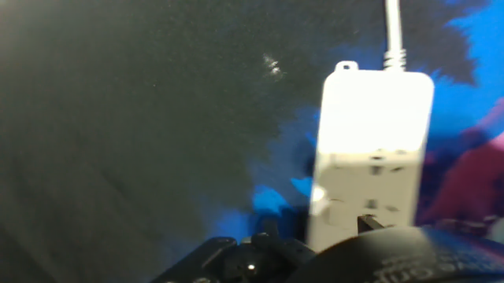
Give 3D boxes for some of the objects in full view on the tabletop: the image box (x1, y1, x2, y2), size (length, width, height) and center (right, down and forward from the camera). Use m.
white power strip: [308, 61, 434, 252], [0.143, 0.079, 0.017], [0.090, 0.015, 0.273] m

